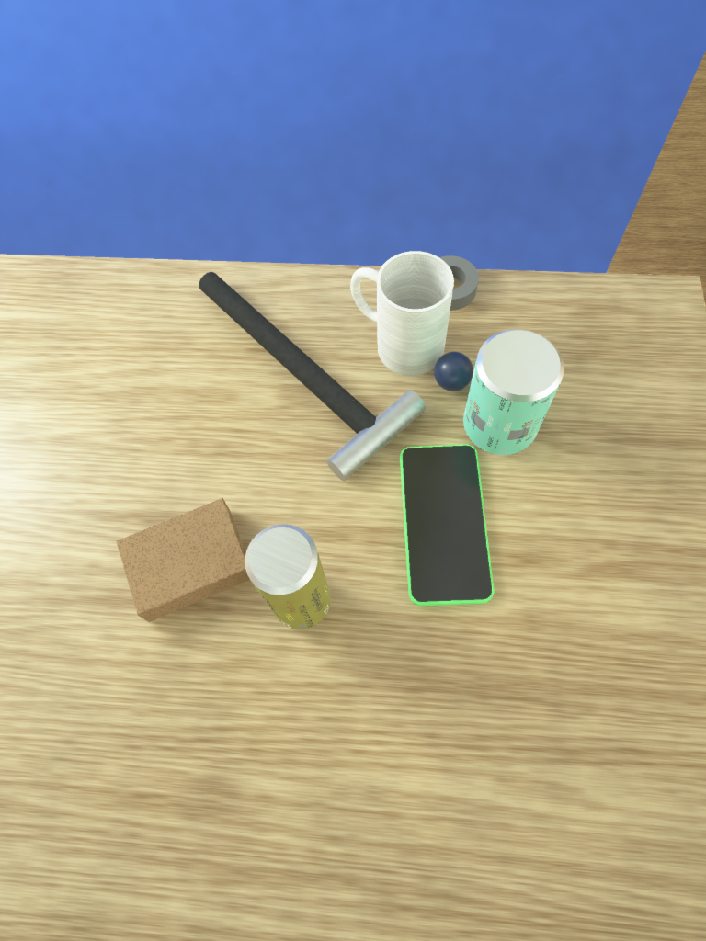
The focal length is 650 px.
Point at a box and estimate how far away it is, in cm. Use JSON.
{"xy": [183, 560], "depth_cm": 57.9}
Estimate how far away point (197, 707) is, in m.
0.56
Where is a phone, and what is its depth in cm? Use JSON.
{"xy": [445, 526], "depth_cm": 60.6}
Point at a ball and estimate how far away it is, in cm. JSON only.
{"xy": [453, 371], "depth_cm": 64.2}
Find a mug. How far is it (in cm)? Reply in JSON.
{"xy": [404, 328], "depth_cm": 61.4}
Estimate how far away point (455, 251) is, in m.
1.09
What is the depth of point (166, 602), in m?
0.56
